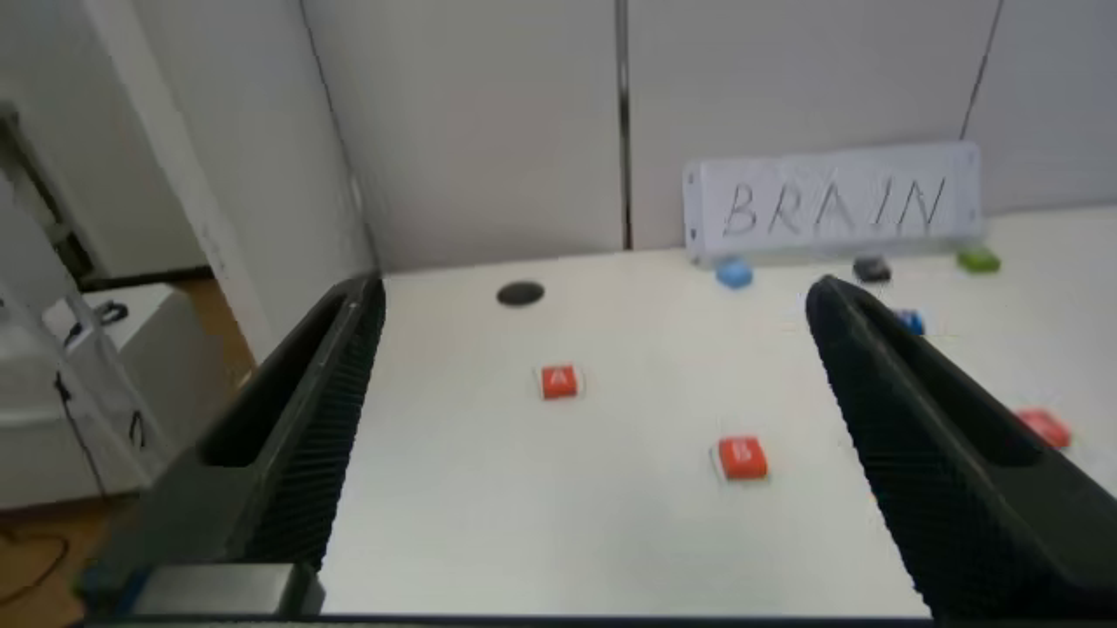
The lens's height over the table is 35.8 cm.
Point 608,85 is 21.0 cm above the table.
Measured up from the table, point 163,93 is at 29.4 cm.
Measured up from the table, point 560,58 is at 24.2 cm.
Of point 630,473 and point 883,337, point 883,337 is higher.
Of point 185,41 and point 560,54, point 185,41 is higher.
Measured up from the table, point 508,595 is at 0.0 cm.
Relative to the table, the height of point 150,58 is 31.6 cm.
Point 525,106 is 19.4 cm above the table.
